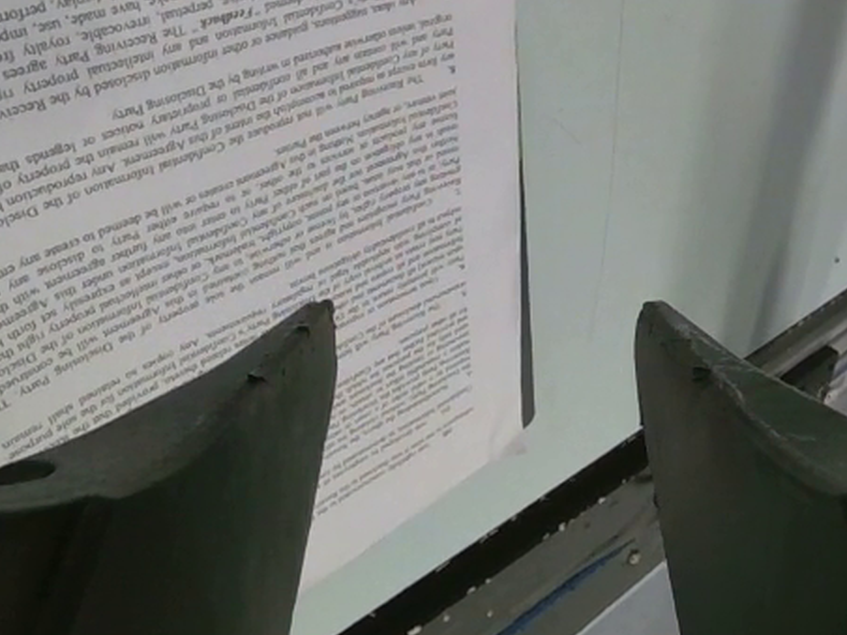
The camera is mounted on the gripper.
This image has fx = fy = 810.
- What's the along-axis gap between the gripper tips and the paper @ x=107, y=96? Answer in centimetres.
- 7.1 cm
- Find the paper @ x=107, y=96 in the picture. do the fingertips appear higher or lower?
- lower
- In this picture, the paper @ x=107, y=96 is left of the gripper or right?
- left
